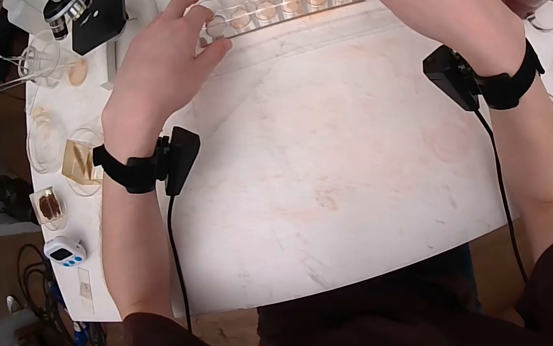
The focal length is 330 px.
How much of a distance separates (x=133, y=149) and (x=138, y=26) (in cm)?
25.0

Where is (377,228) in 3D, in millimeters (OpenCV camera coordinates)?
(118, 70, 386)

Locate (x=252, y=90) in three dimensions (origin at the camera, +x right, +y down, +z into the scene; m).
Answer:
(-0.031, -0.100, 0.405)

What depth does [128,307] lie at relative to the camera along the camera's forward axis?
1.113 ft

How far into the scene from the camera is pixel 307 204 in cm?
39.8

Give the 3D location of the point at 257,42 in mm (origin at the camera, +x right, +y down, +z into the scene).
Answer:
(-30, -167, 408)

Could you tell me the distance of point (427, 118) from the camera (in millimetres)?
375

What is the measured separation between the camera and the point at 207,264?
0.422m

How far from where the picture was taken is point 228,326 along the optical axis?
1.243m

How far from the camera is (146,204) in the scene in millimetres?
331

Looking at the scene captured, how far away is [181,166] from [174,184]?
0.074ft

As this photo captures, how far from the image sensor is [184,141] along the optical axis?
1.081ft

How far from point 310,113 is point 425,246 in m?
0.218

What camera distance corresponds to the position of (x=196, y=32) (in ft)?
1.036

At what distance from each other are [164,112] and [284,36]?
0.663ft

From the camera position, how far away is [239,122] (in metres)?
0.409
